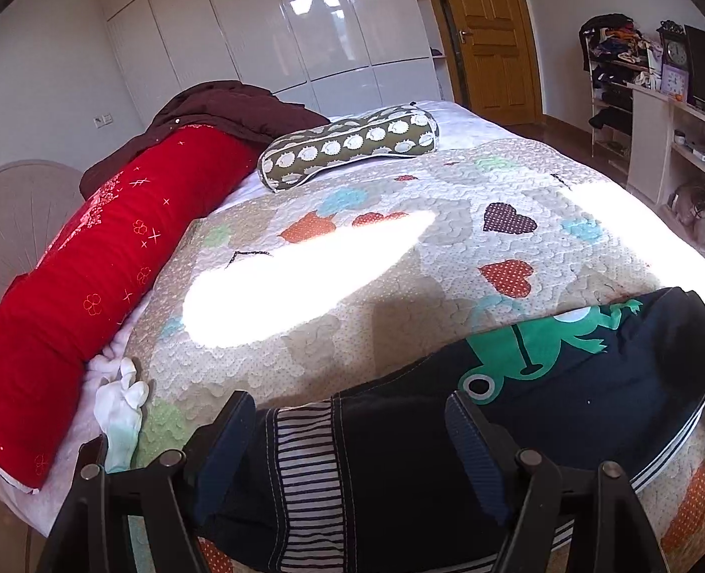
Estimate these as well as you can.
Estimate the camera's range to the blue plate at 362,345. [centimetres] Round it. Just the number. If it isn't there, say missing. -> missing
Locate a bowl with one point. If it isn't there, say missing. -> missing
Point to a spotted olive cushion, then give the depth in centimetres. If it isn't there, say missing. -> 352,142, 61 cm
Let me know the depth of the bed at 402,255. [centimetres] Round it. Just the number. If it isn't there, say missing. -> 36
